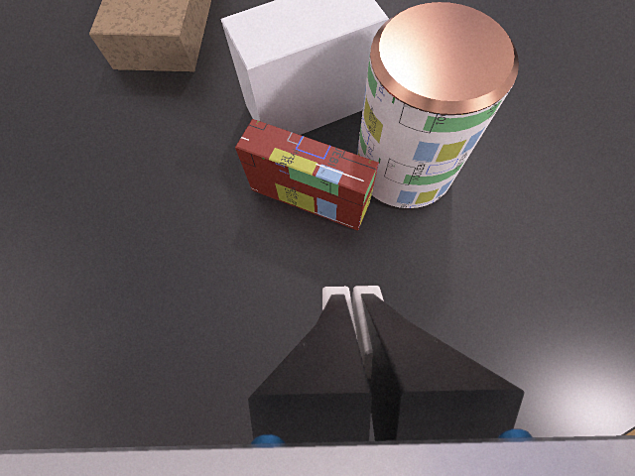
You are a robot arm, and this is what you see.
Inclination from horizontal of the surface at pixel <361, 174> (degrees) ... 0°
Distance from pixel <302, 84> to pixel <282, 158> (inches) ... 2.5 inches
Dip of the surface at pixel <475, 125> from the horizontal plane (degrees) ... 89°
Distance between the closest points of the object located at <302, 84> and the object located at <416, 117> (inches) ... 1.0 inches
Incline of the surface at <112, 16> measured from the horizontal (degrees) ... 0°
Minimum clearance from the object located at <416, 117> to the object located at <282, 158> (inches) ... 0.2 inches
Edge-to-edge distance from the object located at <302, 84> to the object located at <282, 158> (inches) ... 0.6 inches
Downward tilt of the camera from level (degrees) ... 69°
